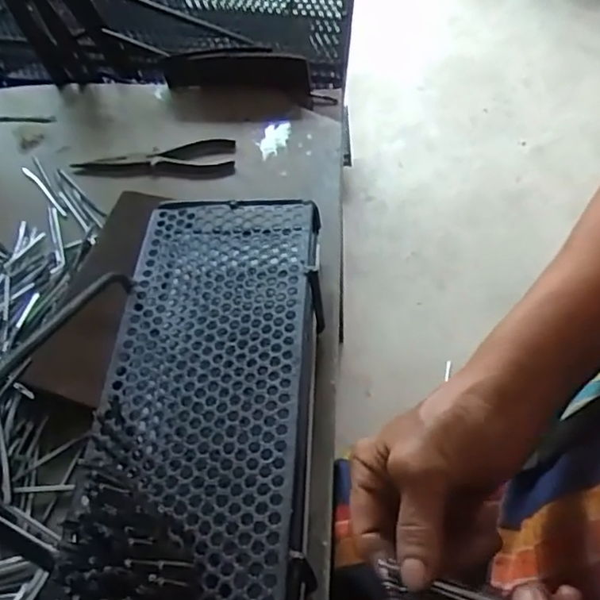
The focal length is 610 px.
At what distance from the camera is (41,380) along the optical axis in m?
0.511

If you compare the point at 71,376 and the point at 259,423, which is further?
the point at 71,376

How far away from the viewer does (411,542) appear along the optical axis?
0.296m

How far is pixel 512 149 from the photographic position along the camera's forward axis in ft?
4.727

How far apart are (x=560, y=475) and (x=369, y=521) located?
0.393ft

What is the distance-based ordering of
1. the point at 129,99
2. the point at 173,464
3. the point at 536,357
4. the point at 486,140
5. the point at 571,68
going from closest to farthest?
the point at 536,357, the point at 173,464, the point at 129,99, the point at 486,140, the point at 571,68

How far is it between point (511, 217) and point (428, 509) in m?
1.101

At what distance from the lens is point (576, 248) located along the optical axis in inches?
13.53

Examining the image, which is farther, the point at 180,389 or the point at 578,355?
the point at 180,389

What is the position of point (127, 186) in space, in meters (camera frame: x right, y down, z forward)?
(-0.197, -0.129, 0.697)

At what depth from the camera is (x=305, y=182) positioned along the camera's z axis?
67.6 centimetres

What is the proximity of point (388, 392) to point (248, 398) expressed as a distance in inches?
28.04

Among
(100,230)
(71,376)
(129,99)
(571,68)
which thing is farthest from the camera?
(571,68)

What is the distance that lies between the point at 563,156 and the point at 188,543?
4.369 ft

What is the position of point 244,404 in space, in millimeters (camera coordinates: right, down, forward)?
(-39, 74, 431)

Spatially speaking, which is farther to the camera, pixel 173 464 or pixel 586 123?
pixel 586 123

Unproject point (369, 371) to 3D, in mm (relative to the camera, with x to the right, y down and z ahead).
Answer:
(127, 132, 1122)

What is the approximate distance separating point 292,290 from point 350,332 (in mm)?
672

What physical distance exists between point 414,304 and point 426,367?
0.129m

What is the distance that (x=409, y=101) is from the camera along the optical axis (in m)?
1.515

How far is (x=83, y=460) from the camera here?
20.04 inches

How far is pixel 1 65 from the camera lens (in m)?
0.901

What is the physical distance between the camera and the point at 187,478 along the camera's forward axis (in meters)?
0.402
